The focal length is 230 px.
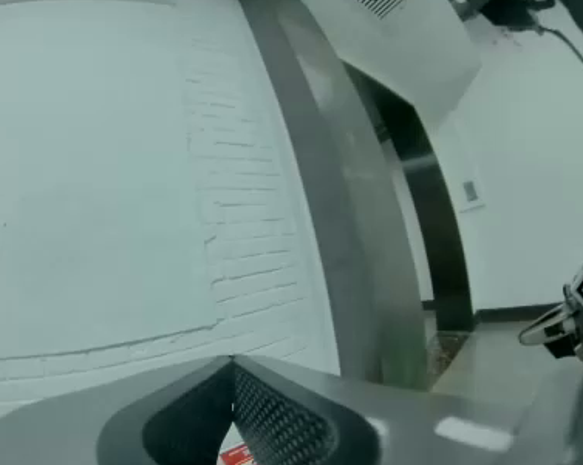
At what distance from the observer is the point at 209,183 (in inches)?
28.24

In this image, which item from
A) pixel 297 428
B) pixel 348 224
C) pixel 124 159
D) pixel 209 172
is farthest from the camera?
pixel 348 224

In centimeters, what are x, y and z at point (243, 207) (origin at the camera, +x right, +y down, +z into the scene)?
(-16.0, -8.6, 78.0)

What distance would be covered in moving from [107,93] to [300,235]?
2.808 feet

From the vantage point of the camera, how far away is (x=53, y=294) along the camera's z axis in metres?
0.366

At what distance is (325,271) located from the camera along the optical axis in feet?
3.235

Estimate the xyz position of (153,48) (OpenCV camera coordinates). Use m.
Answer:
(-0.498, -0.748, 0.690)

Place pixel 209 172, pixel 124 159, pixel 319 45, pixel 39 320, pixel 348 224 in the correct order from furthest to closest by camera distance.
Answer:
pixel 319 45 → pixel 348 224 → pixel 209 172 → pixel 124 159 → pixel 39 320

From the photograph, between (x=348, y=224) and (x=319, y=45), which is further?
(x=319, y=45)

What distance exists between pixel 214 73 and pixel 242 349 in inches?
41.94

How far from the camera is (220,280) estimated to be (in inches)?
26.14

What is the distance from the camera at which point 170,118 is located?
67.7 centimetres

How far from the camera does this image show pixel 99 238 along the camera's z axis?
46.9cm

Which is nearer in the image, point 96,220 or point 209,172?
point 96,220

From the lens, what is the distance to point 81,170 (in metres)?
0.467

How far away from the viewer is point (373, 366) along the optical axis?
0.851 metres

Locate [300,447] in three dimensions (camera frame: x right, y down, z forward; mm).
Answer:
(7, 72, 62)

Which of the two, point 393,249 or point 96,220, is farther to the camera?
point 393,249

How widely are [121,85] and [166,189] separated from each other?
0.419 meters

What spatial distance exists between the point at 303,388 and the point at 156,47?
3.743 feet

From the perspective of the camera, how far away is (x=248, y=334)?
0.680 m

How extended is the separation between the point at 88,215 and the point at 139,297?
0.260m

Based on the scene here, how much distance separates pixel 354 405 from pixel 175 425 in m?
0.061
